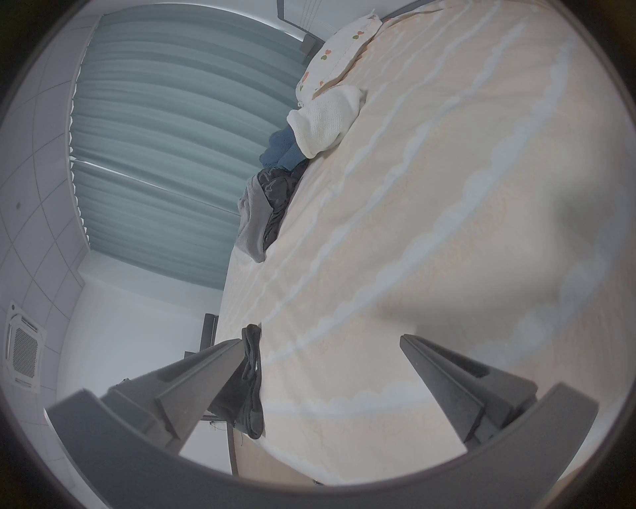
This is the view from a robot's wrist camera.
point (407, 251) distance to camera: 11.5 cm
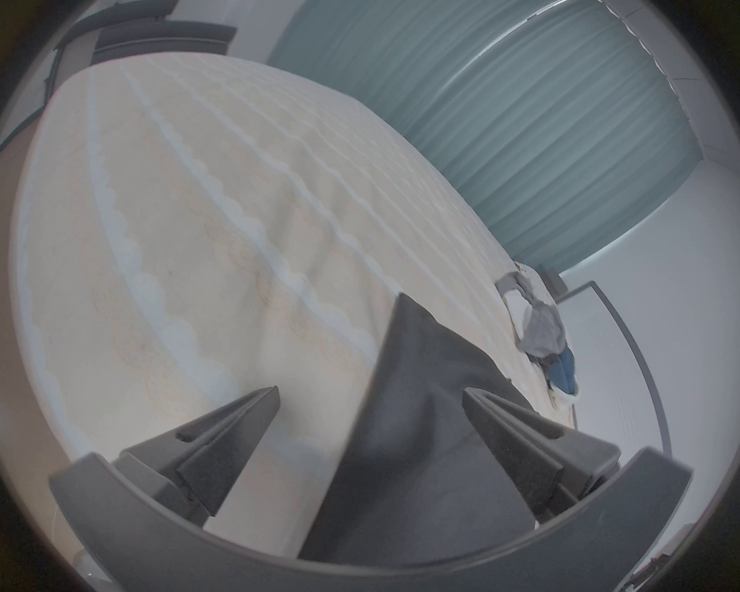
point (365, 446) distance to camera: 9.3 cm
